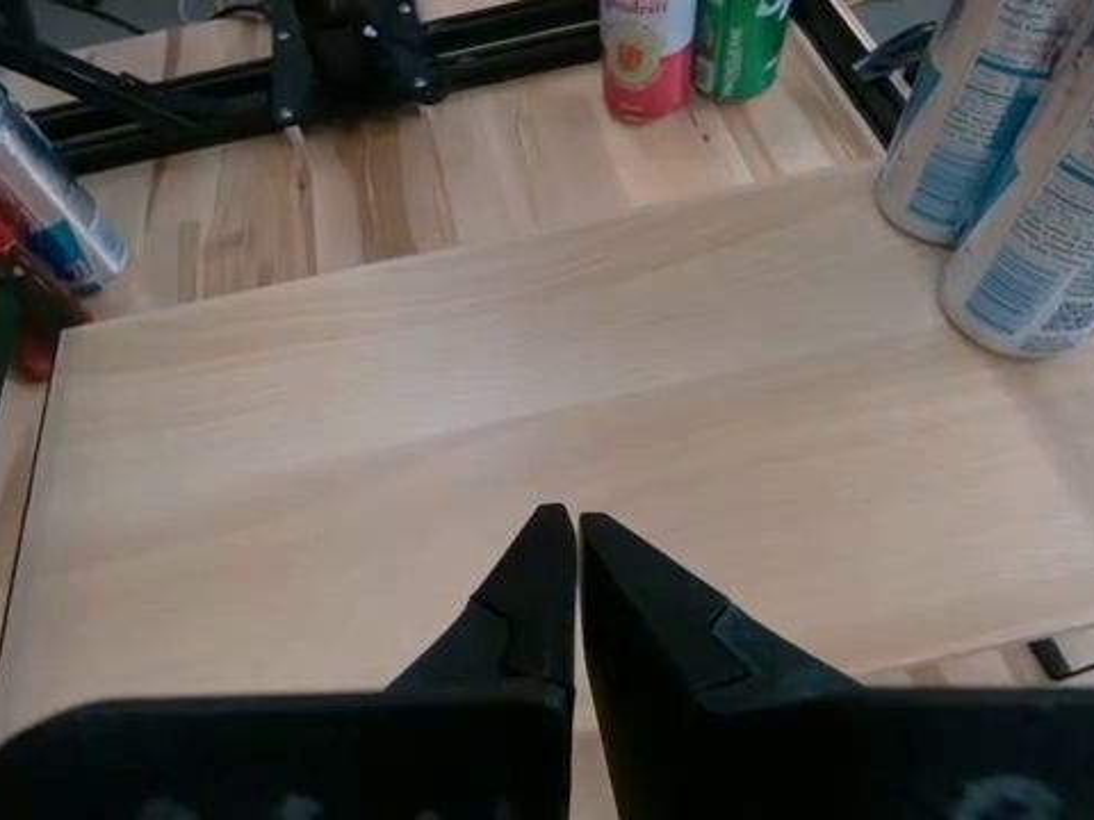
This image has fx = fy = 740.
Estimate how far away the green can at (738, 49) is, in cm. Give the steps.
True size ≈ 6.0 cm
Endpoints: (695, 47), (779, 52)
Size in pixels = √((779 − 695)² + (52 − 47)²) = 84 px
Distance = focal length × true size / size in pixels = 740 × 6.0 / 84 = 52.9 cm
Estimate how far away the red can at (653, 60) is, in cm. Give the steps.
True size ≈ 6.1 cm
Endpoints: (605, 60), (691, 60)
Size in pixels = 691 − 605 = 86 px
Distance = focal length × true size / size in pixels = 740 × 6.1 / 86 = 52.5 cm
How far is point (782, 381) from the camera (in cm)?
26.2
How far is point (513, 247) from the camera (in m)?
0.309
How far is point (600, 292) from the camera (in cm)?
29.1
